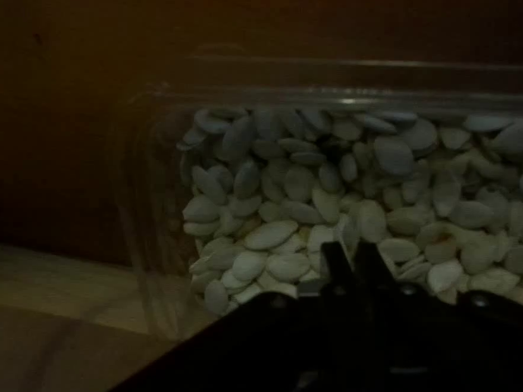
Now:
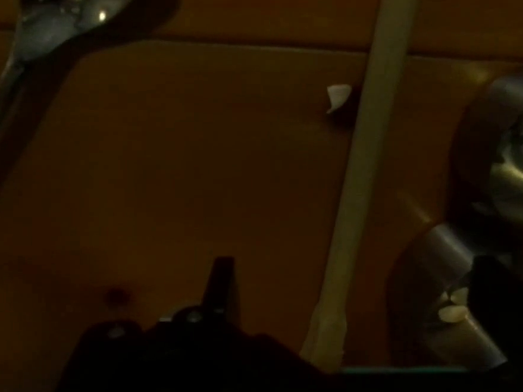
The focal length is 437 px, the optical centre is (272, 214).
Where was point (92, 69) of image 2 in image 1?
out of view
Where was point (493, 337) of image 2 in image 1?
on the gripper
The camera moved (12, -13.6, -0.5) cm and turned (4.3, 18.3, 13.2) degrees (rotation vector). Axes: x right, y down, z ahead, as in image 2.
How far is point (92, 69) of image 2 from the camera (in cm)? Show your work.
In image 1: out of view, so can't triangulate
Estimated depth ~ 14.2 cm
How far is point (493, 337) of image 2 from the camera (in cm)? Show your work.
In image 1: it moves with the camera, so can't triangulate
Estimated depth ~ 14.4 cm
